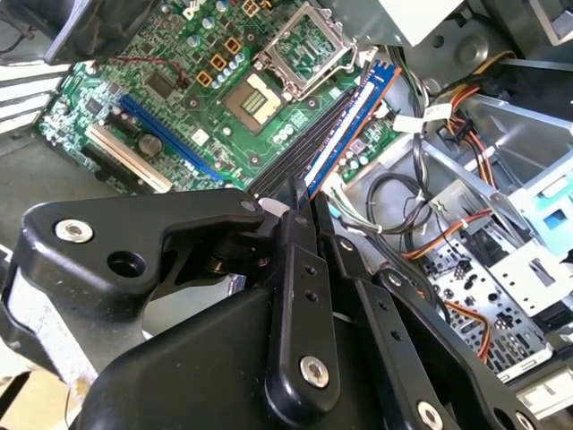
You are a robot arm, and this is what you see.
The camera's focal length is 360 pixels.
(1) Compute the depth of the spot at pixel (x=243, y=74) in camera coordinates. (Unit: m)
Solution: 0.305 m
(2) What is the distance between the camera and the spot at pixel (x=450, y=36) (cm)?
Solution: 30.7 cm
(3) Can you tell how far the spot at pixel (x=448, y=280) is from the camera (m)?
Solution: 0.375 m
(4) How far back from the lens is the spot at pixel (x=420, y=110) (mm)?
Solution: 306 mm
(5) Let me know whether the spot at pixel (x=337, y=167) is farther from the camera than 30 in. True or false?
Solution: False
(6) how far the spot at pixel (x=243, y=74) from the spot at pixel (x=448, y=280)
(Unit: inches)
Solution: 11.5 in
